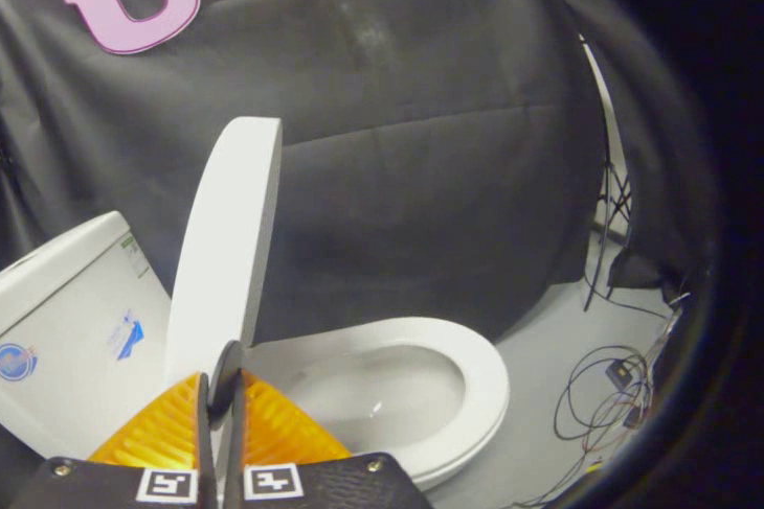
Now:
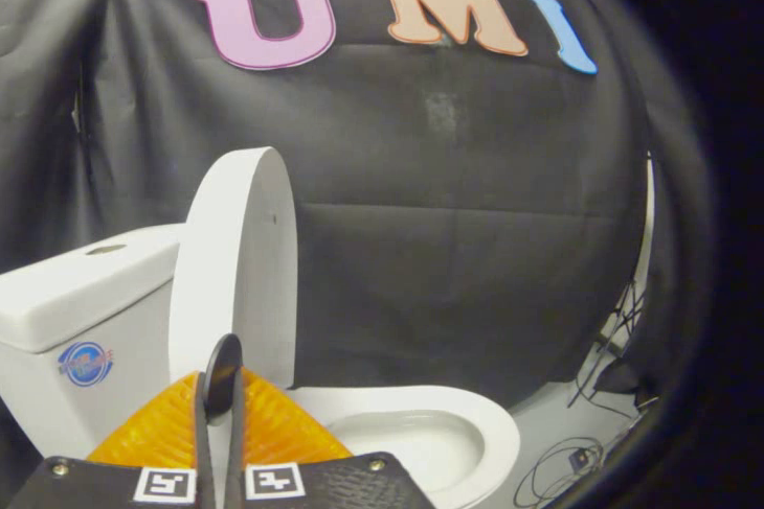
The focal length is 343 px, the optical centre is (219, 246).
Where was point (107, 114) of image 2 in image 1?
[17, 136]
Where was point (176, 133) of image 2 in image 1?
[87, 132]
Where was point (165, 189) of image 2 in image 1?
[95, 186]
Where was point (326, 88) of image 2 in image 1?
[207, 48]
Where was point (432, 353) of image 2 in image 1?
[403, 279]
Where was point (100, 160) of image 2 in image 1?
[25, 178]
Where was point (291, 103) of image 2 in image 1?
[180, 73]
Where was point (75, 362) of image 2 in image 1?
[1, 361]
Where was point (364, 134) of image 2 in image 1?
[256, 82]
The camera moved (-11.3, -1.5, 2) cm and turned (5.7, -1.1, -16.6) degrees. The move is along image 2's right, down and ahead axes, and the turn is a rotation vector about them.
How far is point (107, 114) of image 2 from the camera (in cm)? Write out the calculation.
Match in image 1: (17, 136)
Lens distortion: too large to triangulate
Depth by eye ≈ 66.9 cm
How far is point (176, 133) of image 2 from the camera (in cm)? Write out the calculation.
Match in image 1: (87, 132)
Lens distortion: too large to triangulate
Depth by eye ≈ 73.3 cm
